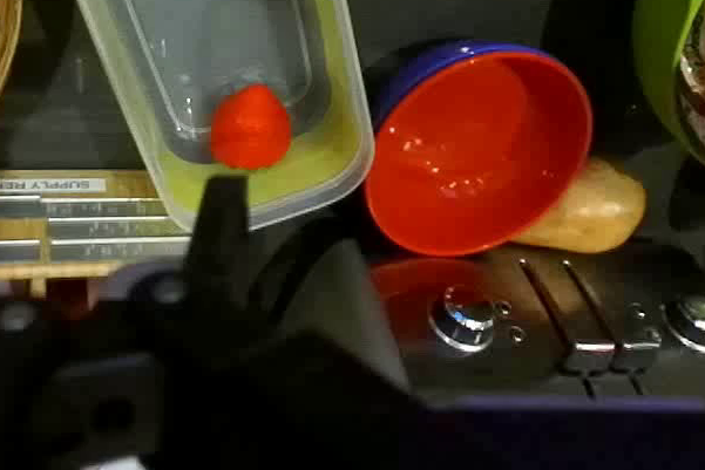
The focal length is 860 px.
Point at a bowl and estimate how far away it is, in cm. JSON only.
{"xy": [482, 138], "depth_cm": 54.0}
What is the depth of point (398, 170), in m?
0.518
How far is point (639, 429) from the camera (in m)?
0.093
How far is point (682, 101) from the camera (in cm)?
44.2
